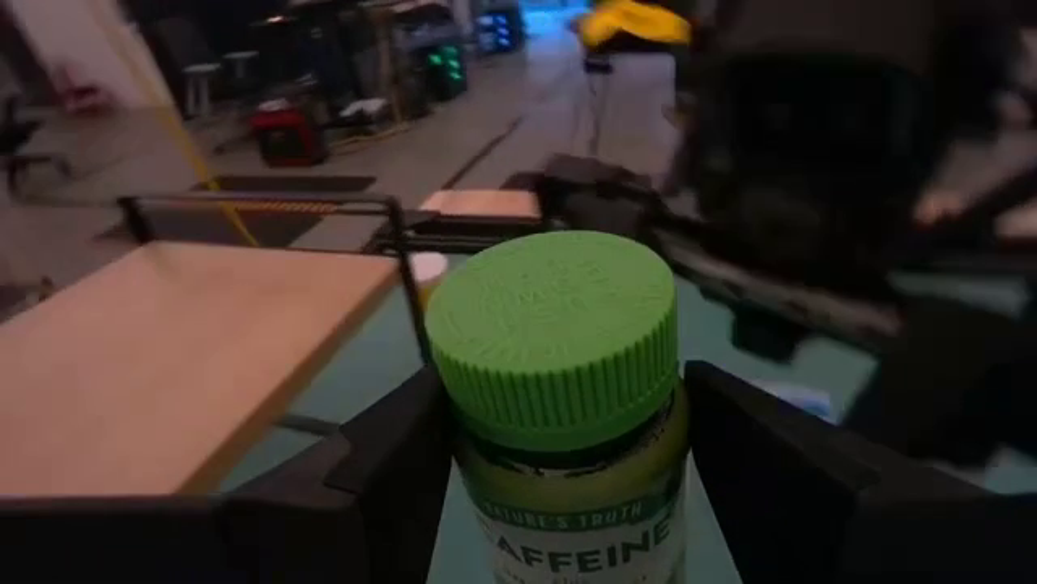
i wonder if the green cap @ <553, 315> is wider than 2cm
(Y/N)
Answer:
Y.
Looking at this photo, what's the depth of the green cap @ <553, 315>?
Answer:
8cm.
